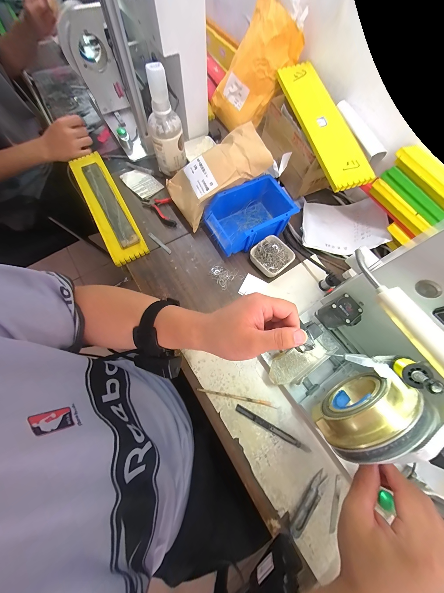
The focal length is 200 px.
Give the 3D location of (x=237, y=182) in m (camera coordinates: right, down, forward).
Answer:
(0.033, -0.251, 0.451)

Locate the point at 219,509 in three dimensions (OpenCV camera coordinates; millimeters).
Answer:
(-6, 406, 389)

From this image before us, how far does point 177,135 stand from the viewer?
1.543ft

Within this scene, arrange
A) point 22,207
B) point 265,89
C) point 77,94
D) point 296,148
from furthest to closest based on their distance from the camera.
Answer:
point 77,94 → point 22,207 → point 265,89 → point 296,148

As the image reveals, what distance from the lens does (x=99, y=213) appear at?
0.497 metres

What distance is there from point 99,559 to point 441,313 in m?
0.434

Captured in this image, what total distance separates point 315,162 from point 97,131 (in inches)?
25.11

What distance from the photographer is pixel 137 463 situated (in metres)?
0.290

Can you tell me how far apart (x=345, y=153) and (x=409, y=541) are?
1.829 ft

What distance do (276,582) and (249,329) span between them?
0.301m

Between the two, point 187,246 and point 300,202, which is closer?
point 187,246

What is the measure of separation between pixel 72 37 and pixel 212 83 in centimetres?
35.9

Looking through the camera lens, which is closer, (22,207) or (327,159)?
(327,159)

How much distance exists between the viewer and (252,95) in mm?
542

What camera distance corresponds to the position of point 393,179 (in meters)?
0.388

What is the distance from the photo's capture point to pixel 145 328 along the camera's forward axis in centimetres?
28.1

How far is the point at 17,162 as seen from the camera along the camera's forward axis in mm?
527

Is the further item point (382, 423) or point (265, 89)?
point (265, 89)

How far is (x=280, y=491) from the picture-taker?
0.344m

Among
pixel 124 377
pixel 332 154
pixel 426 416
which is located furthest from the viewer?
pixel 332 154

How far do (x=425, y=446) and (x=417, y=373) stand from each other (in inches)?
2.71

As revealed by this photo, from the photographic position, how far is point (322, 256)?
1.623 feet

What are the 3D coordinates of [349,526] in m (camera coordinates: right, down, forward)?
(0.135, 0.243, 0.216)
